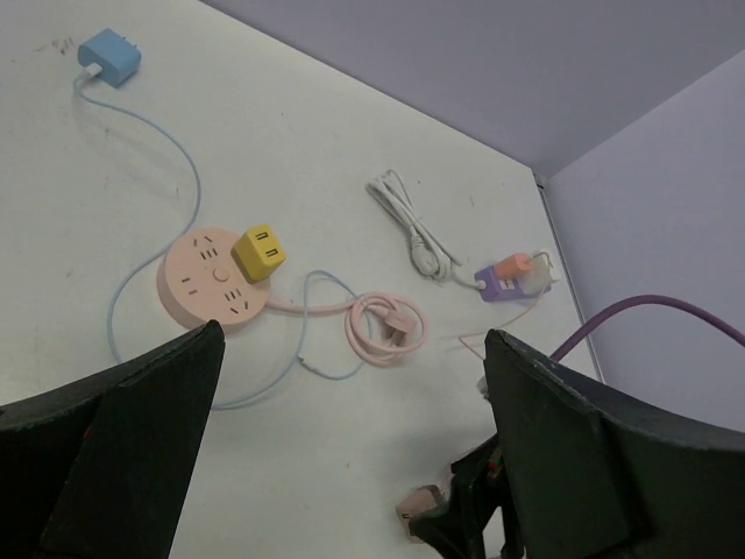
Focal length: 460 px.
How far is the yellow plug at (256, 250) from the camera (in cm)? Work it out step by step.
Physical size ≈ 4.3 cm
Endpoints: (245, 232), (271, 273)
Size in the image = √((271 − 245)² + (273 − 232)²) = 49 px
Distance = focal length × physical size / size in the image = 460 × 4.3 / 49 = 40.4 cm
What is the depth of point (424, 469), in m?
0.509
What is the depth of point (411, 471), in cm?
49.9
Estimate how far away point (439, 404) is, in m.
0.563
